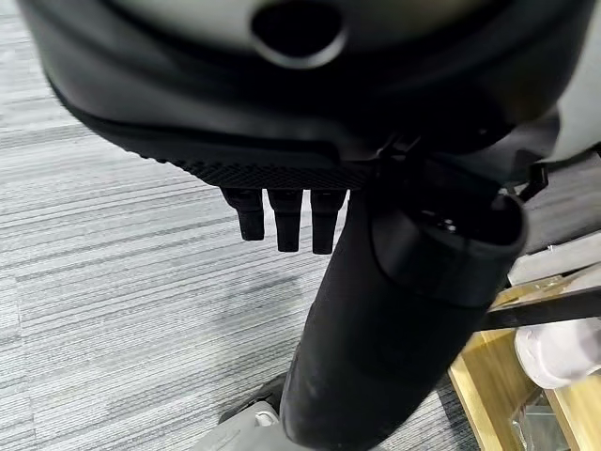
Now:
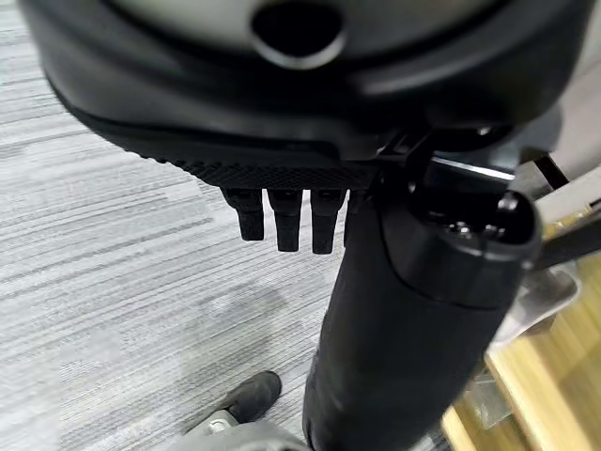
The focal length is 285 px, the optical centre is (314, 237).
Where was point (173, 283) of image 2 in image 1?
[222, 270]
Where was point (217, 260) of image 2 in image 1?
[264, 253]
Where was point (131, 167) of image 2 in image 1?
hidden
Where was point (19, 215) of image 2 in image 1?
[91, 193]
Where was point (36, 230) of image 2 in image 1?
[105, 208]
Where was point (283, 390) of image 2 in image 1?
hidden
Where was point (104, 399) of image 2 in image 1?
[152, 373]
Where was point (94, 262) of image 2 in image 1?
[153, 243]
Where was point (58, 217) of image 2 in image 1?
[125, 198]
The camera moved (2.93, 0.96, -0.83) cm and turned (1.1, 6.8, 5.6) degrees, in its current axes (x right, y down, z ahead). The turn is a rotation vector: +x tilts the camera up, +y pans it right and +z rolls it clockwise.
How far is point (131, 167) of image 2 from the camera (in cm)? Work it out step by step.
In image 1: hidden, so can't triangulate
Depth by eye: about 59.0 cm
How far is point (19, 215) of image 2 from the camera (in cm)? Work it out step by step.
In image 1: (91, 193)
Lens distortion: small
Corrected for the turn = (91, 193) rotated by (-1.1, -6.8, -5.6) degrees = (28, 220)
Shift in x = 28 - 19 = 9 px, too small to triangulate
Depth by eye: about 51.5 cm
